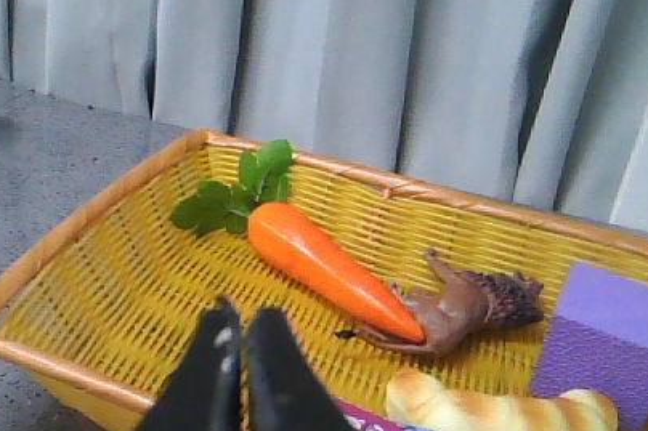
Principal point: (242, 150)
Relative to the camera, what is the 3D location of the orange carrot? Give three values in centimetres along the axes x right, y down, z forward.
2.8, 5.6, 51.8
